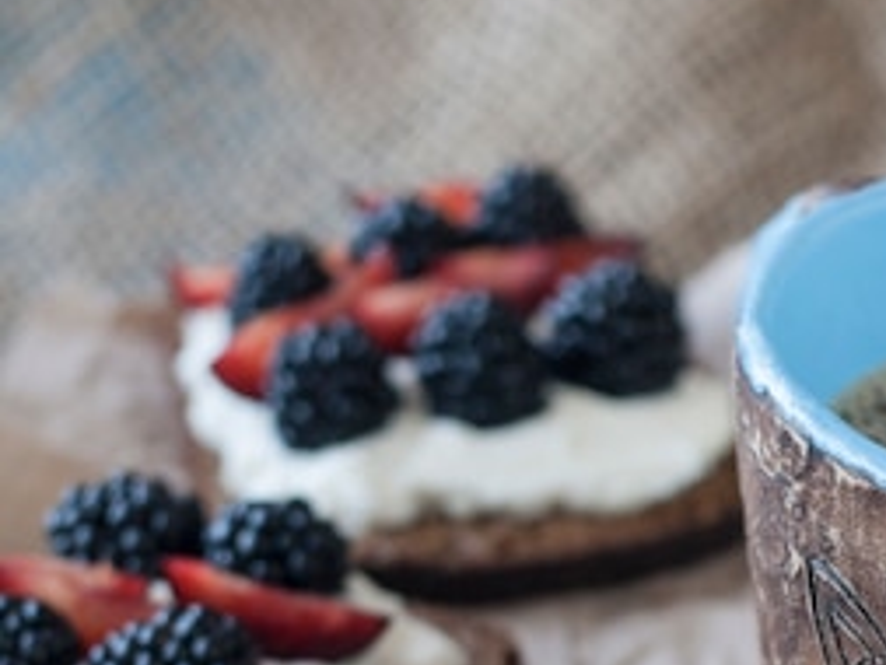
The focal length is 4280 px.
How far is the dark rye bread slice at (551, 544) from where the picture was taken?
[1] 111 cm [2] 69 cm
[2]
